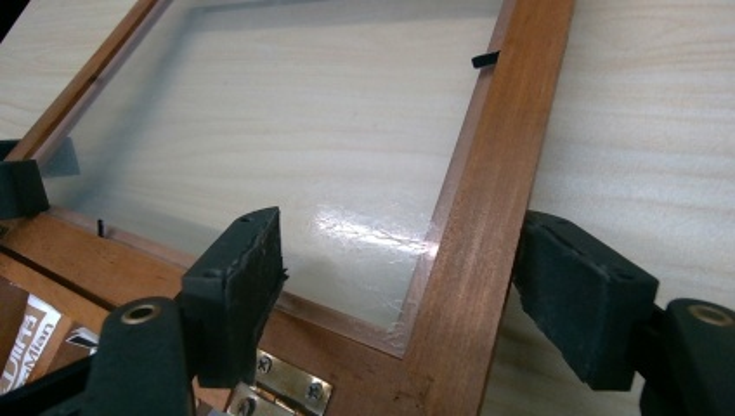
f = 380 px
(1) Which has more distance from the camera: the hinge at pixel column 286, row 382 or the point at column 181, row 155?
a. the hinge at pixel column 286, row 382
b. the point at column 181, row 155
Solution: b.
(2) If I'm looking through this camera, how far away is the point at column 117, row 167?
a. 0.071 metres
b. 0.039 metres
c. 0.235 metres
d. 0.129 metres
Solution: c.
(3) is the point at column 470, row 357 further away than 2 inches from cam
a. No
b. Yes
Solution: b.
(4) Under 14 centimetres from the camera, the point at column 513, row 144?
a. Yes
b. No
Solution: a.
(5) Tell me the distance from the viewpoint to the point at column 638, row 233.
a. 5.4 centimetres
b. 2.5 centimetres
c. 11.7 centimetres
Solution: c.
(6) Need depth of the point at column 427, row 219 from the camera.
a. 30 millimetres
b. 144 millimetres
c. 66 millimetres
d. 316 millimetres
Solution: b.
